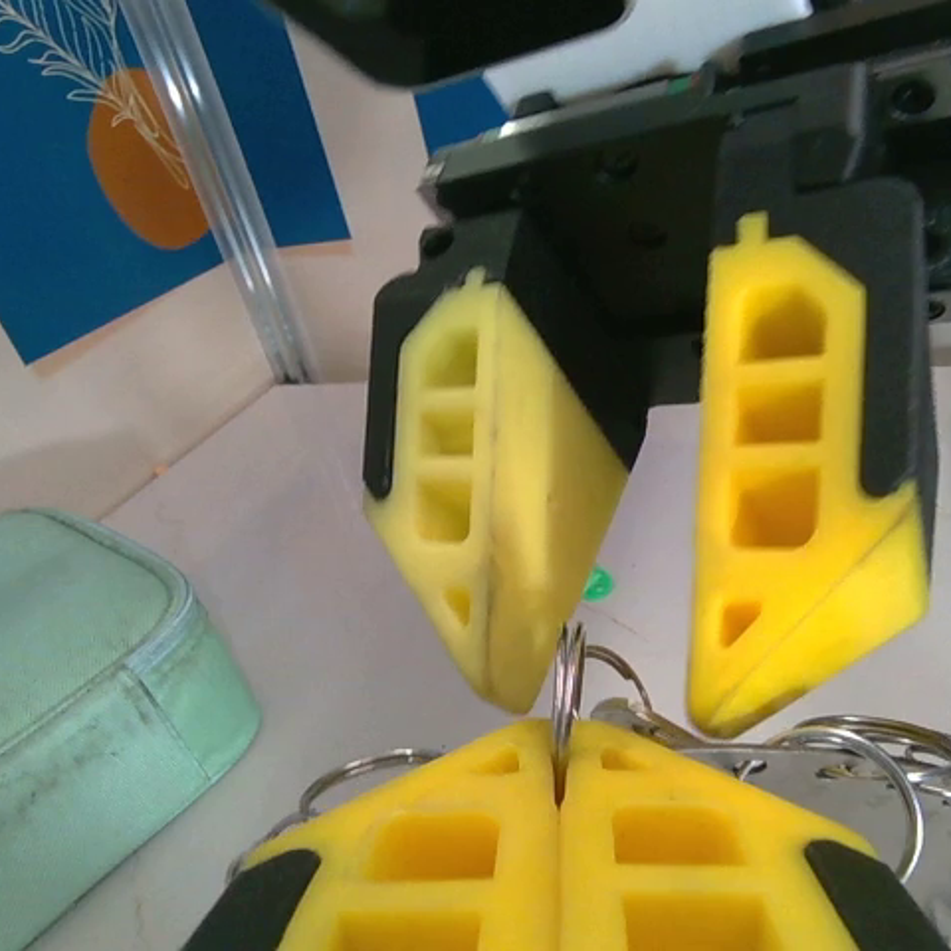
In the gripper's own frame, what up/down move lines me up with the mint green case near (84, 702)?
15.6 cm down
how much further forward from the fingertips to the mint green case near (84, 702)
18.1 cm
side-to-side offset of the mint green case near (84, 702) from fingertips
20.0 cm left
